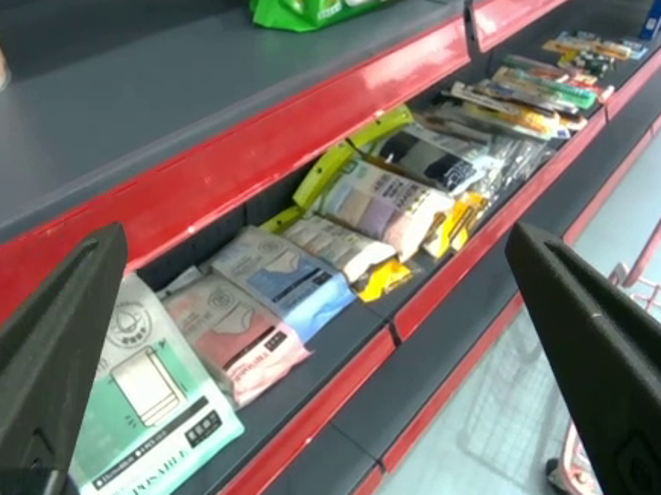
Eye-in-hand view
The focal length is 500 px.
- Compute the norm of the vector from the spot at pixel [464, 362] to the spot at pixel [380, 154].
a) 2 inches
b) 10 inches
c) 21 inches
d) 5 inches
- c
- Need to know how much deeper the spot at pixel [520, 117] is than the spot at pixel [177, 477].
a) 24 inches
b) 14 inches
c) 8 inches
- a
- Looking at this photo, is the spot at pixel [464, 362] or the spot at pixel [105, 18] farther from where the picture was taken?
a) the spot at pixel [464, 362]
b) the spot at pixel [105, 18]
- a
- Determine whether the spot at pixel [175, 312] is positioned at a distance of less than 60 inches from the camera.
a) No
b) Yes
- b
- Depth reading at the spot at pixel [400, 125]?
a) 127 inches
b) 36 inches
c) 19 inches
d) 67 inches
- b
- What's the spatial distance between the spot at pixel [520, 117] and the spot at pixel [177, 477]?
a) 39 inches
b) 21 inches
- a
